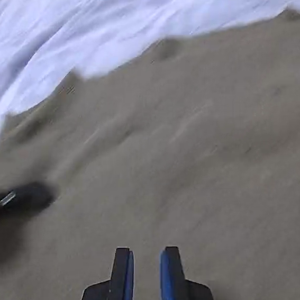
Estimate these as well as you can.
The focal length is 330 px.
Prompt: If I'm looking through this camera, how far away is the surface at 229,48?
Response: 0.258 m

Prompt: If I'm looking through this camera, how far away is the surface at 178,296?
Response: 0.088 m

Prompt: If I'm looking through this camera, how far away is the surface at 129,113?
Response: 0.273 m

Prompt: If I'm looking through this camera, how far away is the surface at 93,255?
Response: 0.205 m

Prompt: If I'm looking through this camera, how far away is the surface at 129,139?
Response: 0.254 m

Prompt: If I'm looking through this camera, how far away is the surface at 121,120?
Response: 0.272 m

